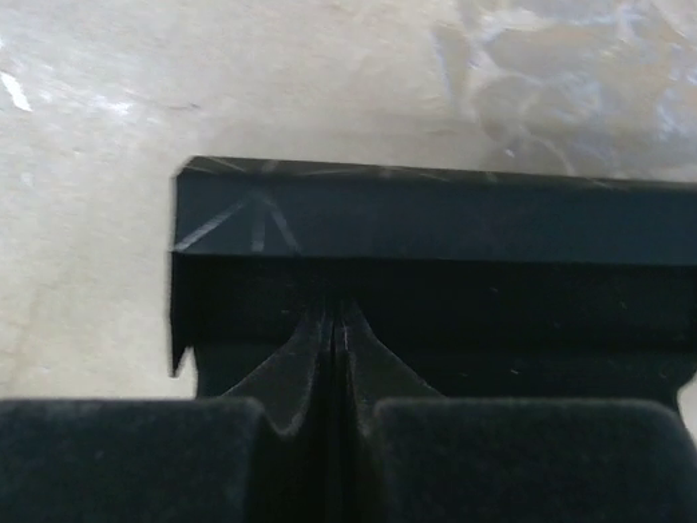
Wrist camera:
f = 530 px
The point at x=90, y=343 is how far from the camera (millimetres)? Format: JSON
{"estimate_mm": 153}

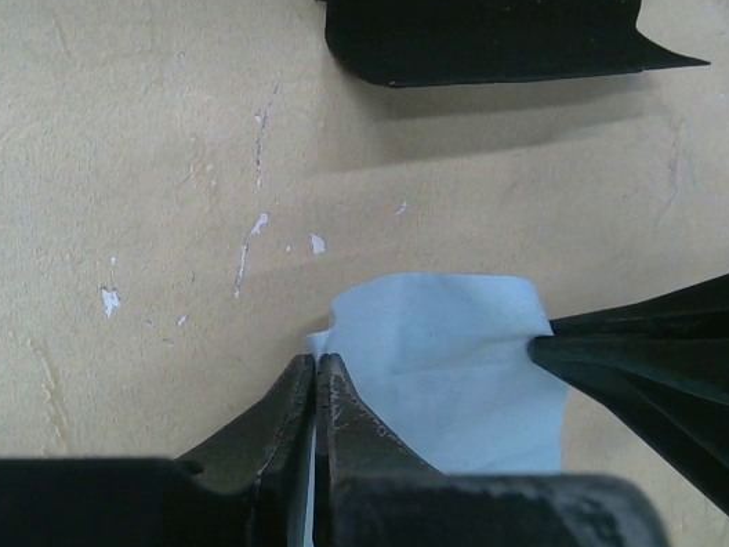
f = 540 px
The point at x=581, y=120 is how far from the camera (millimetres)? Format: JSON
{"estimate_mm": 245}

